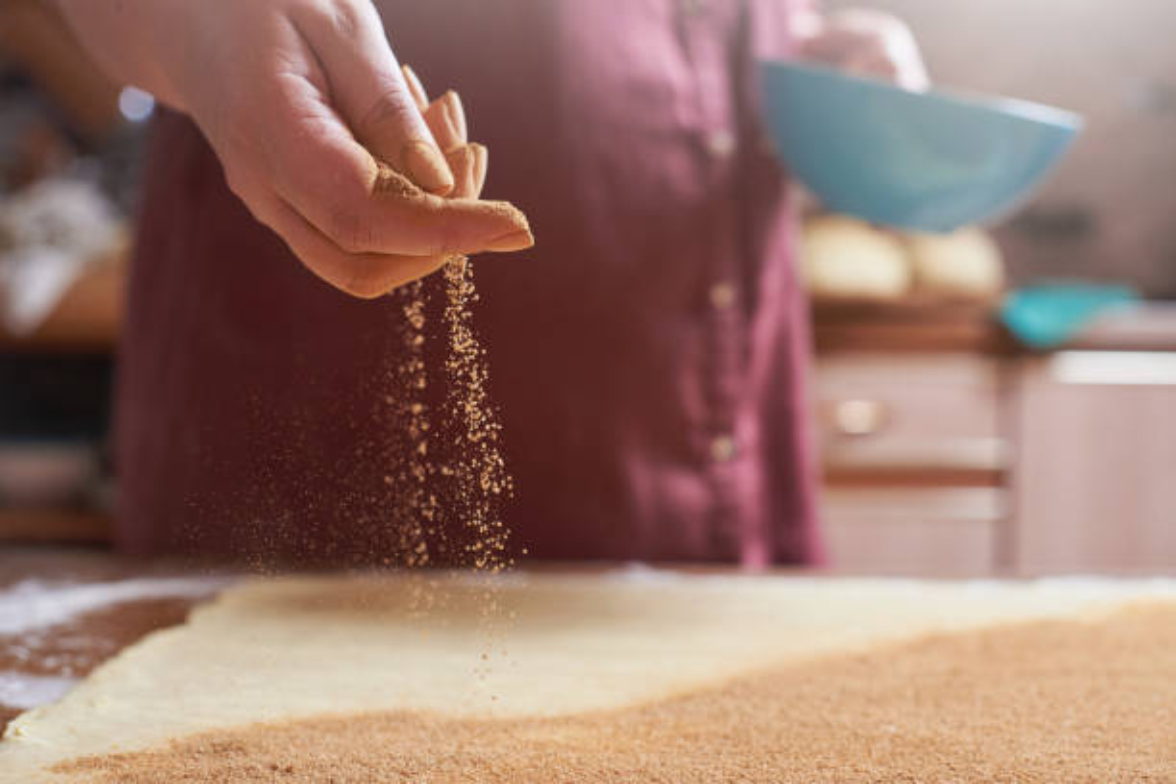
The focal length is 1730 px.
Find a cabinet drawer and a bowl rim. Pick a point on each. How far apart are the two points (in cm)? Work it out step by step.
Cabinet drawer: at (909, 412), depth: about 170.7 cm
Bowl rim: at (944, 93), depth: about 91.6 cm
Difference in the image plane: about 21.9 cm
Depth difference = 170.7 - 91.6 = 79.1 cm
Distance = sqrt(difference in the image plane^2 + depth difference^2) = sqrt(21.9^2 + 79.1^2) = 82.1 cm
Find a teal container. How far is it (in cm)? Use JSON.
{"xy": [911, 147], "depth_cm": 92.0}
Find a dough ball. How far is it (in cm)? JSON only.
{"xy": [852, 260], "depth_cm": 171.7}
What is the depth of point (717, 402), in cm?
106.0
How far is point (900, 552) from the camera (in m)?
1.69
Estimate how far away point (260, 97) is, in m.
0.70
